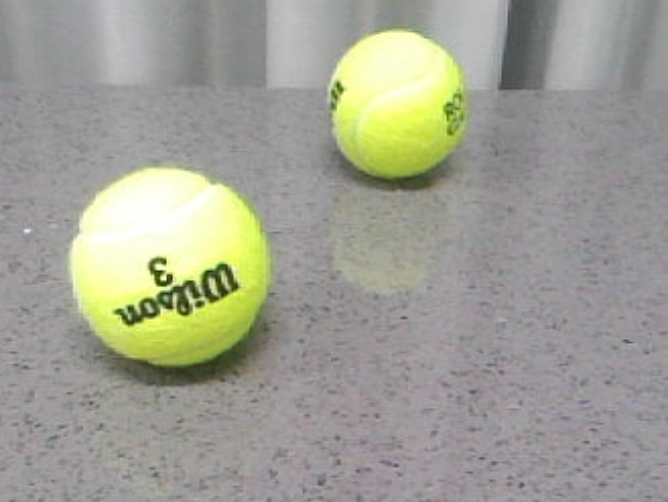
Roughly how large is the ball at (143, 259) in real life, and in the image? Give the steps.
Real size ~ 6.3 cm
Opposite edges: (78, 237), (263, 299)
Size in pixels = sqrt((263 - 78)**2 + (299 - 237)**2) = 195 px
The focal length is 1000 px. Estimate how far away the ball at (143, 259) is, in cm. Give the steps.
Depth = focal length * real size / size in pixels = 1000 * 6.3 / 195 = 32.3 cm
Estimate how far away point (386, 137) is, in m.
0.45
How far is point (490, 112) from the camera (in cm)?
56.9
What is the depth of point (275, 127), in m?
0.54
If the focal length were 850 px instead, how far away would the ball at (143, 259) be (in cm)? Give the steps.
Depth = focal length * real size / size in pixels = 850 * 6.3 / 195 = 27.5 cm
